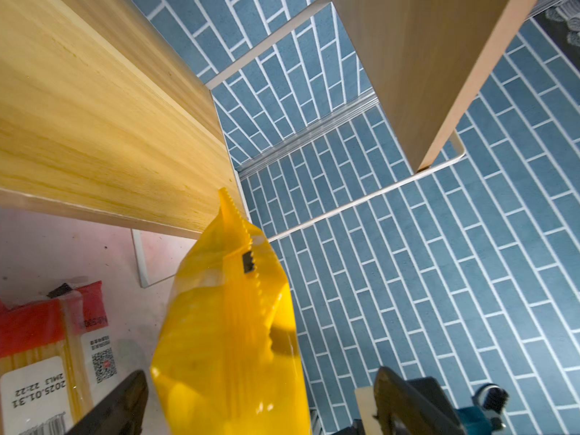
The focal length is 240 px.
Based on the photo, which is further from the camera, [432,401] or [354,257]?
[354,257]

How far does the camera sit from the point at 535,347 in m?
0.578

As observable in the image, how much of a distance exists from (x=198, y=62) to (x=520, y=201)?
761 millimetres

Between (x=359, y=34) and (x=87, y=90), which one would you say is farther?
(x=359, y=34)

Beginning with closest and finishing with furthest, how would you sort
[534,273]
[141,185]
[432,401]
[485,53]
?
[485,53] → [141,185] → [432,401] → [534,273]

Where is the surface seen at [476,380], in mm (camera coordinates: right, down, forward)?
(424, 351, 592)

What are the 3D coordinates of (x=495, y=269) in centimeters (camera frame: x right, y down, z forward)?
(47.3, 11.5, 62.3)

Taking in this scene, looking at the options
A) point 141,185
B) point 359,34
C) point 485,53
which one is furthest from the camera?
point 359,34

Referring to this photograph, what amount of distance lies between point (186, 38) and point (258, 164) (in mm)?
422

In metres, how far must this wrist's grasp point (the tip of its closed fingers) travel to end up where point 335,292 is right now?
0.651

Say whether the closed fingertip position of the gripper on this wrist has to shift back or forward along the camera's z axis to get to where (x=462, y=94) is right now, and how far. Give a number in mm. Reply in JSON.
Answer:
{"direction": "forward", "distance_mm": 39}

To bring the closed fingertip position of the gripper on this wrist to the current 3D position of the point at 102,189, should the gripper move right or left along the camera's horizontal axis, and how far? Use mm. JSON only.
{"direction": "left", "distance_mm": 78}

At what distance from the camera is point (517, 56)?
2.268ft

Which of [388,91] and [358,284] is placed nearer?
[388,91]

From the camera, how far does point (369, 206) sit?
2.387 feet

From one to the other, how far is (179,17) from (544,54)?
820mm

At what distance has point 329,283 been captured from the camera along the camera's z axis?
2.356ft

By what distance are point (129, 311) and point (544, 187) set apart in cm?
85.1

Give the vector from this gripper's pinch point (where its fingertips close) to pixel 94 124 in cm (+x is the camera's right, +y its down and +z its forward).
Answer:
(-8.9, -10.1, 2.6)

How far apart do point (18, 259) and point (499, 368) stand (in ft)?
2.810

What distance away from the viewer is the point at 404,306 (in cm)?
66.0

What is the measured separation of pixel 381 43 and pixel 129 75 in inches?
7.14

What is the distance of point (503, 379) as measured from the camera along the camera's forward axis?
1.906ft

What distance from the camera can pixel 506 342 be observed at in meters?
0.592

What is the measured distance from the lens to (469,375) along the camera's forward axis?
598 mm

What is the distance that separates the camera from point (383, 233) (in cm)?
70.6

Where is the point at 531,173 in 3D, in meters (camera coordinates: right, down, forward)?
(0.546, -0.090, 0.637)
